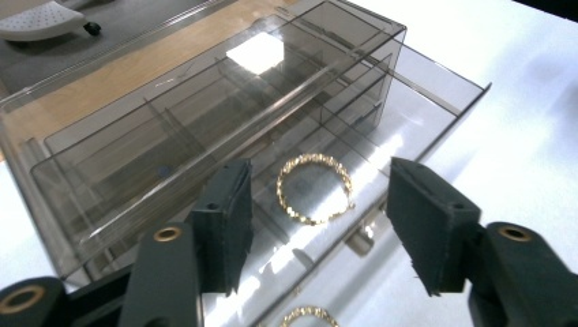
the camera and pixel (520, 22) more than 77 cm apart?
No.

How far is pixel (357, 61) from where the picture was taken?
Approximately 18.1 cm.

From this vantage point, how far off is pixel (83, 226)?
Approximately 13.1 cm.

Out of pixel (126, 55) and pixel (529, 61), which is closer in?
Pixel (529, 61).

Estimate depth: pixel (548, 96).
Approximately 29.7 cm.

